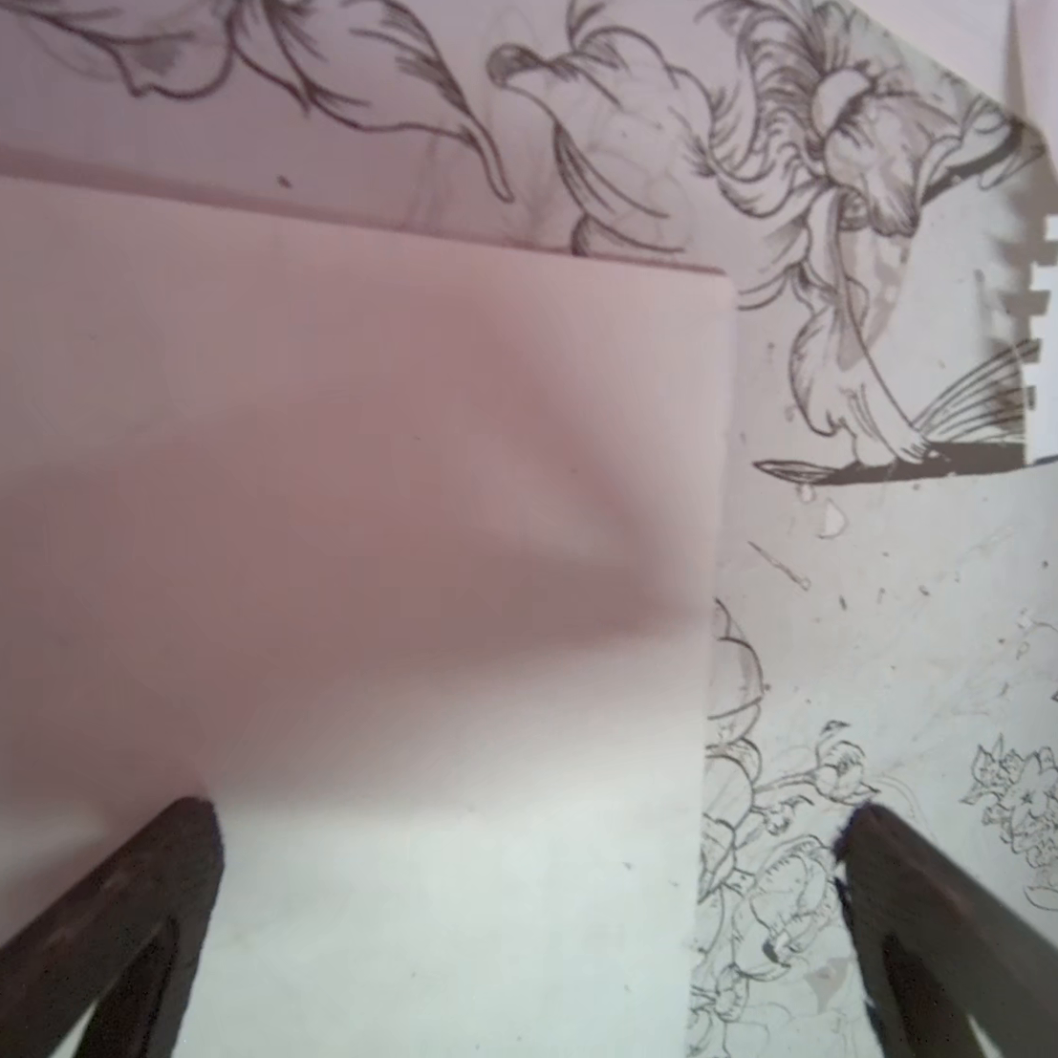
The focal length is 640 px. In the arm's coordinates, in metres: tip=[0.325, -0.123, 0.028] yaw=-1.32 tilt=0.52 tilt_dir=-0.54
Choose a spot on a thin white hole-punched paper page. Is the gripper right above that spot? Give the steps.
Thin white hole-punched paper page: pixel (145, 501)
Where the gripper would land: (494, 773)
Error right in the picture ≈ -0.050 m
Error up in the picture ≈ 0.048 m
Picture right, in the arm's axes = (cos(yaw), sin(yaw)) = (cos(-1.32), sin(-1.32)) = (0.248, -0.969)
Picture up, in the arm's axes = (-sin(yaw), cos(yaw)) = (0.969, 0.248)
Move = error right × picture right + error up × picture up = -0.050 × (0.248, -0.969) + 0.048 × (0.969, 0.248) = (0.034, 0.060) m
Target = tip + move = (0.325, -0.123) + (0.034, 0.060) = (0.359, -0.063) m
Distance to move = √(0.034² + 0.060²) = 0.069 m
Lined up (within 0.02 m)? 0.069 ≥ 0.02, so no
